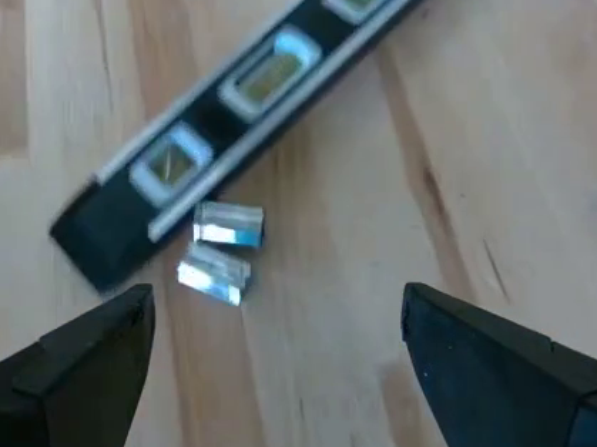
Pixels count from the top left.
**Question:** At what distance from the camera does point x=563, y=32 appear in inches?
**Answer:** 8.4 inches

**Question:** Depth estimate for point x=573, y=81, please. In inches, please.
**Answer:** 8.1 inches

**Question:** What's the 3D distance point x=573, y=81 to point x=586, y=69 in inches?
**Answer:** 0.3 inches

**Question:** What's the spatial distance between point x=20, y=207 and point x=359, y=256 in inches?
**Answer:** 6.0 inches

**Question:** Is point x=13, y=292 in excess of 9.5 inches from the lens?
**Answer:** nope

**Question:** From the viewpoint of this shot, is point x=359, y=256 under 10 inches away?
**Answer:** yep

